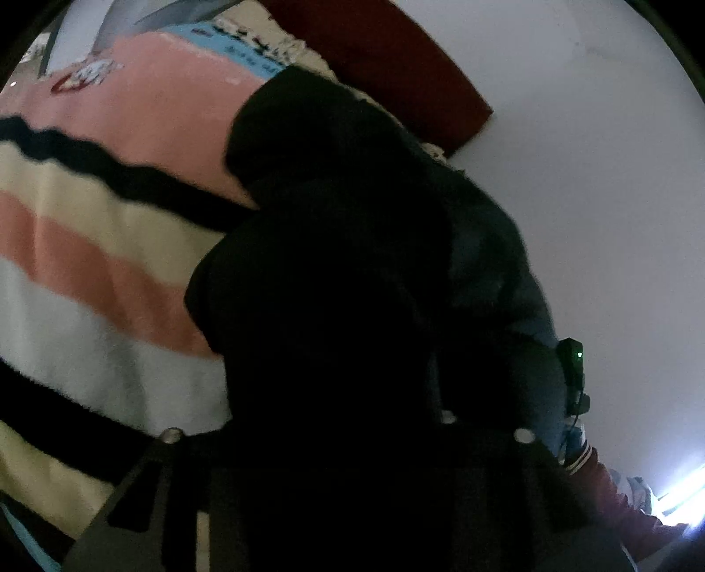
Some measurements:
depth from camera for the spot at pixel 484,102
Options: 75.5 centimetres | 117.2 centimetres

117.2 centimetres

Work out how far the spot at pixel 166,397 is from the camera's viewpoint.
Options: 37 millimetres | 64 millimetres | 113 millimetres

113 millimetres

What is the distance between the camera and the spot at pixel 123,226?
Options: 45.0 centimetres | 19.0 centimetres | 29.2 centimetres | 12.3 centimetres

12.3 centimetres

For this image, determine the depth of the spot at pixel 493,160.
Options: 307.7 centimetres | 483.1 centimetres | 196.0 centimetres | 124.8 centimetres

124.8 centimetres

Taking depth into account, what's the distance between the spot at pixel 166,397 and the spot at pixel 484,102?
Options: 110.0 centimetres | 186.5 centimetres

186.5 centimetres

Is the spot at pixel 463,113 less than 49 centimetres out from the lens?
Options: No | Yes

No

